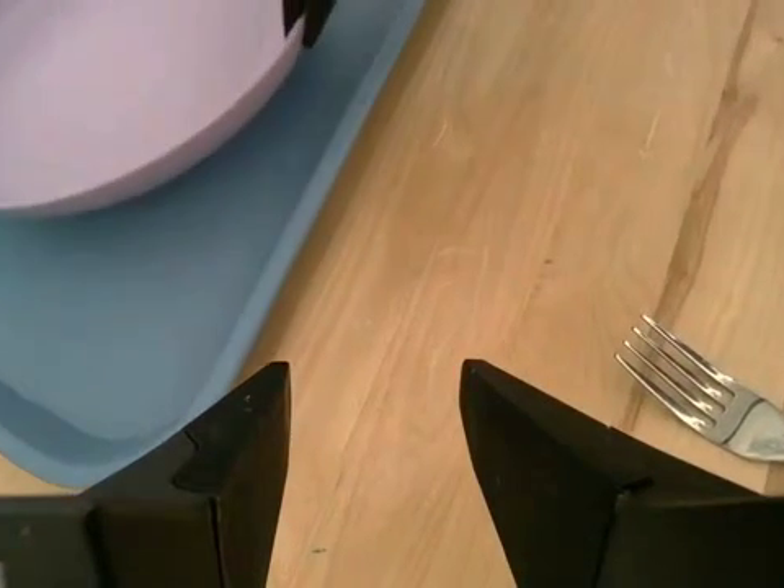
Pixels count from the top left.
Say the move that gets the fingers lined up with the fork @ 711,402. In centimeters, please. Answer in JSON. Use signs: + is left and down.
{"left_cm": -13.5, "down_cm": 4.9}

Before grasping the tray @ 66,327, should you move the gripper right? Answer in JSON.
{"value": false}

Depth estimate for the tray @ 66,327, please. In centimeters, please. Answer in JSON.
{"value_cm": 27.4}

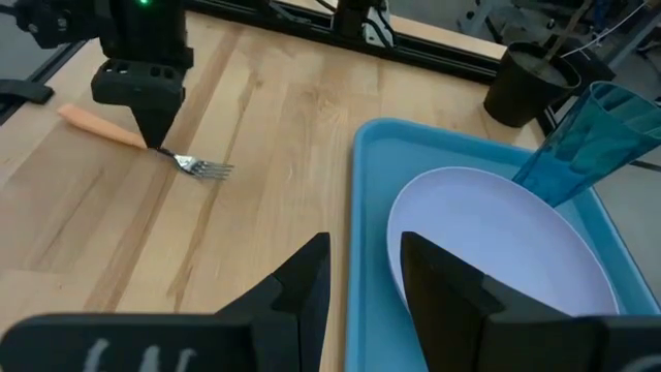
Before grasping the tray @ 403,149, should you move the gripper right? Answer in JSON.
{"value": true}

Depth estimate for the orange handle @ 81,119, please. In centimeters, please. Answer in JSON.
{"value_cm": 35.9}

